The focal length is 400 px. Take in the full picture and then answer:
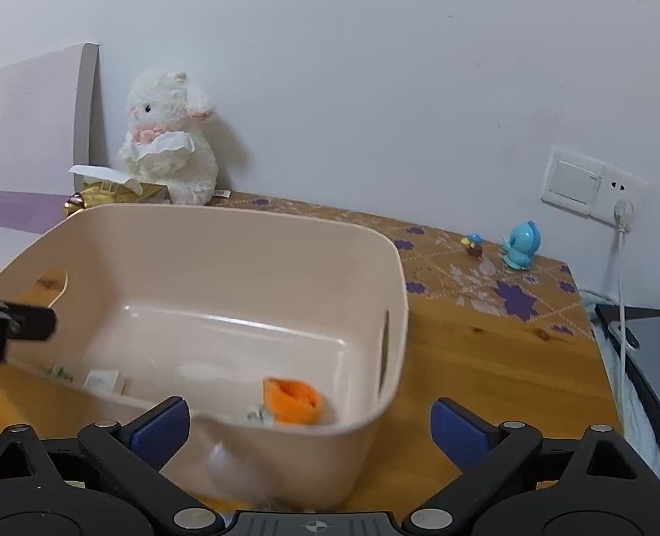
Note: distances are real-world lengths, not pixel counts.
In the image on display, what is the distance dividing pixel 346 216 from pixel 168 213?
0.34m

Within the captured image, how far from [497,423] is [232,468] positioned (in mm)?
235

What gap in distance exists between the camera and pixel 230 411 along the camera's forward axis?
0.30 meters

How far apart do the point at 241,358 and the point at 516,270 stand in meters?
0.40

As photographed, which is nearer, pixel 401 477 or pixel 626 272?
pixel 401 477

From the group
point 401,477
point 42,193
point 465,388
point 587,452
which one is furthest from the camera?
point 42,193

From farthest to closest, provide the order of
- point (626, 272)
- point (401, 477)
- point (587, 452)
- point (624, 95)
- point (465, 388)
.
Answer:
point (626, 272) > point (624, 95) > point (465, 388) > point (401, 477) > point (587, 452)

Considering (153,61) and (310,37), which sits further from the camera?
(153,61)

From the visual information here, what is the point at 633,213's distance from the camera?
49.5 cm

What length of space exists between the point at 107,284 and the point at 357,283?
0.838ft

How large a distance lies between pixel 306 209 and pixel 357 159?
0.11 metres

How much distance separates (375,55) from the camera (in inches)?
20.40

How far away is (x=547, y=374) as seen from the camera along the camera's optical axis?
36.4cm

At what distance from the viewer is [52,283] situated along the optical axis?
42.8 cm

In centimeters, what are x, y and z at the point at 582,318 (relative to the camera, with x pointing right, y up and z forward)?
(33.4, -5.8, 45.3)

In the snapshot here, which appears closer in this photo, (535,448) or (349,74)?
(535,448)

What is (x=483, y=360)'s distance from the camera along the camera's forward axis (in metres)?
0.38

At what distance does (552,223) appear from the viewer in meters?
0.57

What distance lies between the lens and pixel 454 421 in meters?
0.11

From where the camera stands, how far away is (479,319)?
43.2cm

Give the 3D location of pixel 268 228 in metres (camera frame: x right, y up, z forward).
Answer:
(-0.052, 0.034, 0.339)

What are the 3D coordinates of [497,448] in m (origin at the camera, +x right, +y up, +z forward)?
(0.038, -0.039, 0.077)

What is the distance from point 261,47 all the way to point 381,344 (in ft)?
1.62
